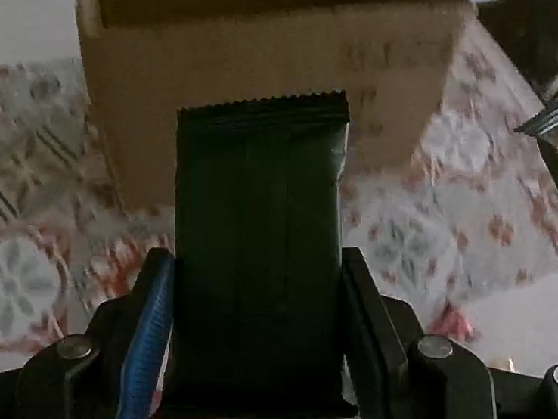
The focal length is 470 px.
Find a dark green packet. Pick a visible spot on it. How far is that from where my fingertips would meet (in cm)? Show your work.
Where the fingertips would meet: at (252, 264), depth ≈ 13.1 cm
Dark green packet: at (256, 336), depth ≈ 10.2 cm
Forward = object depth − fingertip depth = 10.2 − 13.1 = -2.9 cm
Right of the fingertips ≈ 0.1 cm
Down from the fingertips ≈ 1.0 cm
Total distance = √(forward² + right² + down²) = √((-2.9)² + 0.1² + 1.0²) = 3.1 cm
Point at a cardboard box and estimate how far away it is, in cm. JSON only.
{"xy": [348, 12], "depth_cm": 22.6}
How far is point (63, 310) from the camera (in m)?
0.261
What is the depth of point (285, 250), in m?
0.112
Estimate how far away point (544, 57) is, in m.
0.617
